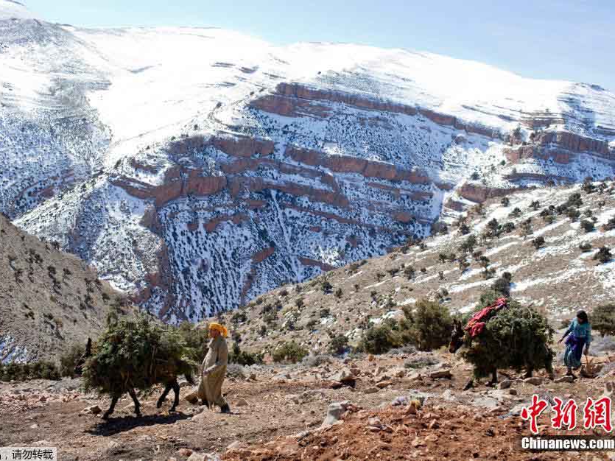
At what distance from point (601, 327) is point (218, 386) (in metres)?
18.2

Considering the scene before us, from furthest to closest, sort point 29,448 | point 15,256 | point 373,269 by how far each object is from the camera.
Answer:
point 373,269 → point 15,256 → point 29,448

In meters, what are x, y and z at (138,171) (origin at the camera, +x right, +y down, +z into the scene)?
(-21.42, -7.49, 77.12)

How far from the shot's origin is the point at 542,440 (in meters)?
6.52

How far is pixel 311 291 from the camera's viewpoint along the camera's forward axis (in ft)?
173

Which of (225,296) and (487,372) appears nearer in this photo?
(487,372)

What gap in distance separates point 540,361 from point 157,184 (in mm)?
67755

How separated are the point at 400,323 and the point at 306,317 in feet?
59.4

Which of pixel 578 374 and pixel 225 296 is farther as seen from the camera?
pixel 225 296

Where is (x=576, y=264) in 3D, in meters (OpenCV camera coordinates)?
(16.27, 2.08, 37.18)

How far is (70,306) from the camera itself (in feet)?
123

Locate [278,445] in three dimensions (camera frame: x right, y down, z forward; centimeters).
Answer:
(-36, 266, 757)

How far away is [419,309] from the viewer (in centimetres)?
2485

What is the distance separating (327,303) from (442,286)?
982cm

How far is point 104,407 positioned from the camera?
1333 centimetres

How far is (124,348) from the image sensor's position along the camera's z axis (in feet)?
38.2

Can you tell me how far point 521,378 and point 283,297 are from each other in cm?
4372

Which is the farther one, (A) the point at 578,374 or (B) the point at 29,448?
(A) the point at 578,374

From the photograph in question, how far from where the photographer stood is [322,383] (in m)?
13.1

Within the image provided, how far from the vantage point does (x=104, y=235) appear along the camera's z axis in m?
64.9

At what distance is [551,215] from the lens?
48897 millimetres

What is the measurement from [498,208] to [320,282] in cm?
2750

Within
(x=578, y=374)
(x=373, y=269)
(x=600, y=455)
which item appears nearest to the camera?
(x=600, y=455)
